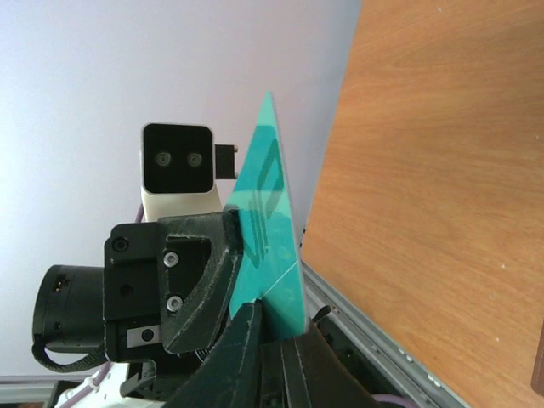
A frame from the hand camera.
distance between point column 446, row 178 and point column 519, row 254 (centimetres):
11
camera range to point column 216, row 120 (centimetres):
61
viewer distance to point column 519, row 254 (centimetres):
27
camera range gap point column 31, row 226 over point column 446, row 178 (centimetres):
20
